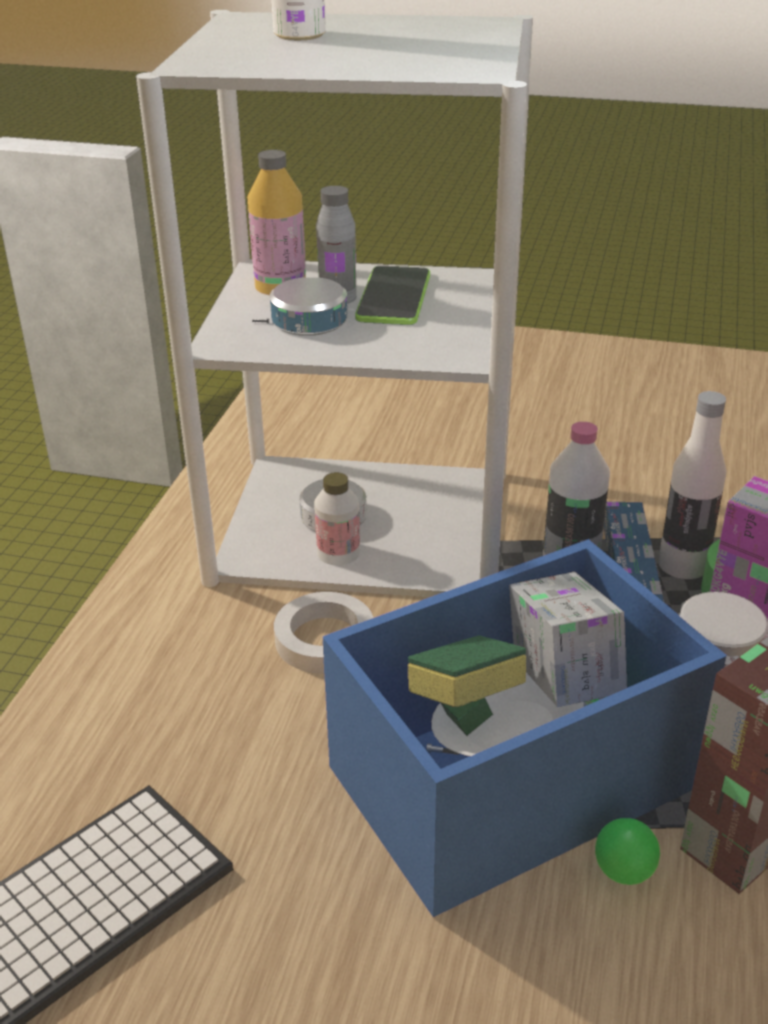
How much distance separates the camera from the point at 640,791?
1.067 metres

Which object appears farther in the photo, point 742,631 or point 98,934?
point 742,631

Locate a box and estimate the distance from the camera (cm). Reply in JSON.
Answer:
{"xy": [569, 638], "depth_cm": 102.4}

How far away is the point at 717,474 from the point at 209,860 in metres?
0.696

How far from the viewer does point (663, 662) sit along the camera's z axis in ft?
3.582

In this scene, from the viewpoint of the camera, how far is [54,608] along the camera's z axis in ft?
7.570

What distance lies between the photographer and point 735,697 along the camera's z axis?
3.039 ft

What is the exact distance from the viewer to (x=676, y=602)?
1.349 m

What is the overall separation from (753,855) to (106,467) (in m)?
1.979

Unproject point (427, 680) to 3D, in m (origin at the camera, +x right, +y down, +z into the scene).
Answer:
(0.039, 0.150, 1.027)

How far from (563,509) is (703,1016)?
58.5 centimetres

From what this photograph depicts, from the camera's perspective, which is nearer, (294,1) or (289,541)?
(294,1)

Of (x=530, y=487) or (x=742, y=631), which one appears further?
(x=530, y=487)

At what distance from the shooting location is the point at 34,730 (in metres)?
1.192

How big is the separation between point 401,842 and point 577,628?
0.802ft

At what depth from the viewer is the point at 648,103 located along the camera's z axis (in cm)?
519.0

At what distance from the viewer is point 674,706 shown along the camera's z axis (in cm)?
102.1

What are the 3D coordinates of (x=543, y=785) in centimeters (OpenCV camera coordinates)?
(13.6, 23.2, 98.1)
